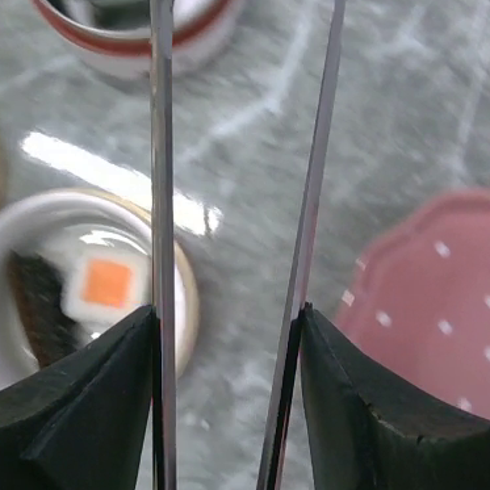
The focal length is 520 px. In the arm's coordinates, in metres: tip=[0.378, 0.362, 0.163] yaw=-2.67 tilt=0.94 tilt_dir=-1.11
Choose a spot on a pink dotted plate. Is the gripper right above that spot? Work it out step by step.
Pink dotted plate: at (449, 304)
Going straight down, the gripper lands at: (237, 305)
Offset right in the image ~ 0.119 m
Offset up in the image ~ 0.000 m
Image right, in the arm's axes = (cos(yaw), sin(yaw)) = (cos(-2.67), sin(-2.67)) = (-0.891, -0.454)
Image up, in the arm's axes = (-sin(yaw), cos(yaw)) = (0.454, -0.891)
Move = offset right * image right + offset up * image up = 0.119 * (-0.891, -0.454) + 0.000 * (0.454, -0.891) = (-0.106, -0.054) m
New position = tip + move = (0.378, 0.362) + (-0.106, -0.054) = (0.272, 0.308) m
Length of the move = sqrt((-0.106)**2 + (-0.054)**2) = 0.119 m
Lined up (within 0.02 m)? 0.119 >= 0.02, so no
